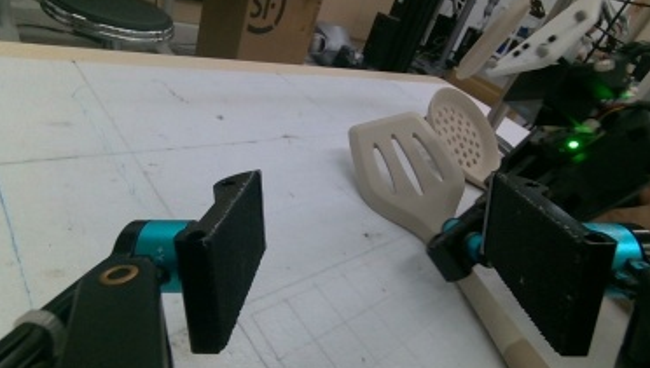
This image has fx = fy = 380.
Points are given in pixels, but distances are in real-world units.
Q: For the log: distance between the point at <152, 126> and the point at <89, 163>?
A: 59 millimeters
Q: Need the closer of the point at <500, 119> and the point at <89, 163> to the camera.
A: the point at <89, 163>
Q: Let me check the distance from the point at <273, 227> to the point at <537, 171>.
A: 157 millimeters
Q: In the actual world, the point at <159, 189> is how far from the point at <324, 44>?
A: 2409 millimeters
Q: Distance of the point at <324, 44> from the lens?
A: 2450 millimeters
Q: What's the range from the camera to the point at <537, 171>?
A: 215 millimeters
